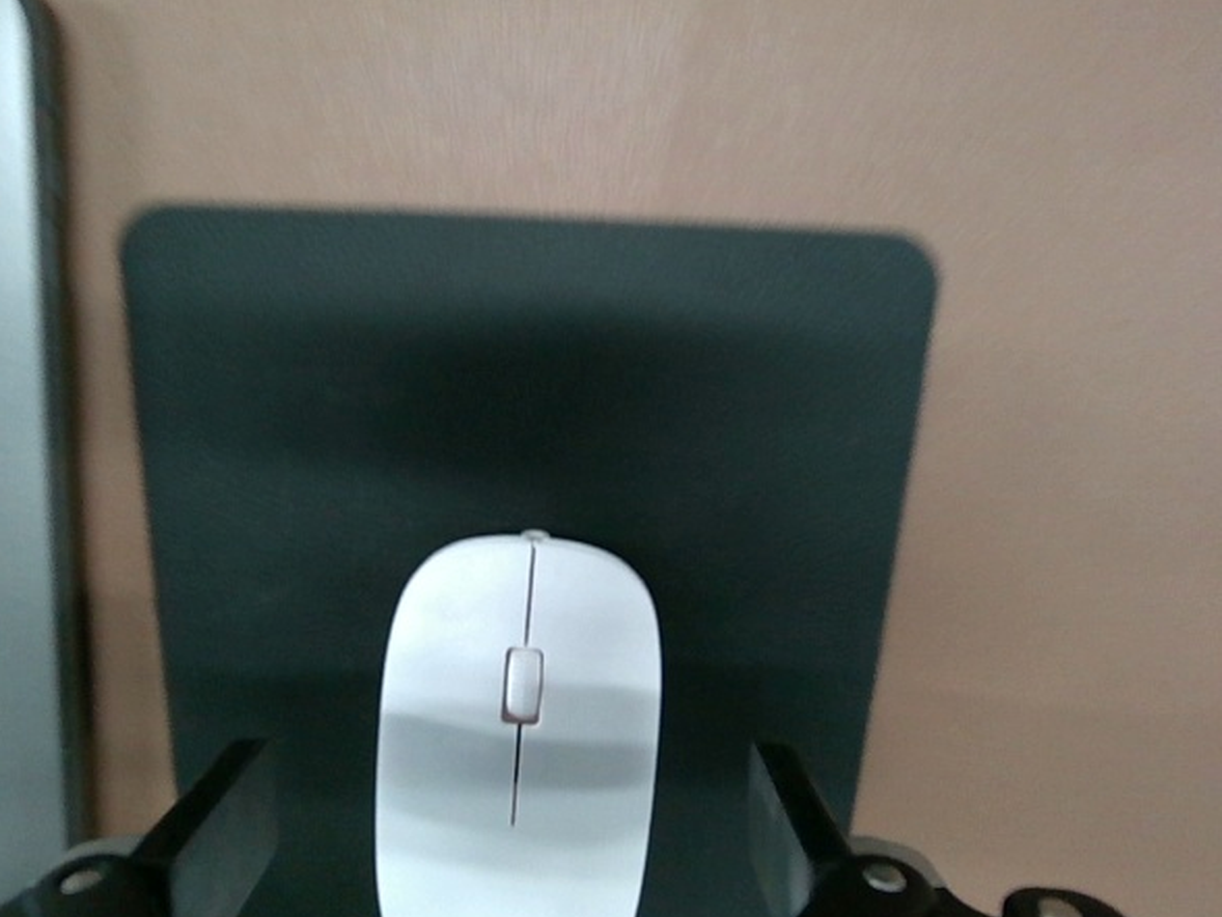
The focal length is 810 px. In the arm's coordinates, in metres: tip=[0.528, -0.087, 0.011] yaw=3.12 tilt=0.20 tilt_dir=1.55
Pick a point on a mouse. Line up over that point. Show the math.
Mouse: at (519, 702)
Spot straight below the gripper: (514, 754)
Error right in the picture: about 0.001 m
Error up in the picture: about 0.012 m
Picture right, in the arm's axes = (cos(yaw), sin(yaw)) = (cos(3.12), sin(3.12)) = (-1.000, 0.022)
Picture up, in the arm's axes = (-sin(yaw), cos(yaw)) = (-0.022, -1.000)
Move = error right * picture right + error up * picture up = 0.001 * (-1.000, 0.022) + 0.012 * (-0.022, -1.000) = (-0.001, -0.012) m
New position = tip + move = (0.528, -0.087) + (-0.001, -0.012) = (0.527, -0.099) m
Distance to move = sqrt((-0.001)^2 + (-0.012)^2) = 0.012 m
Lined up to begin with (within 0.02 m)? 0.012 < 0.02, so yes
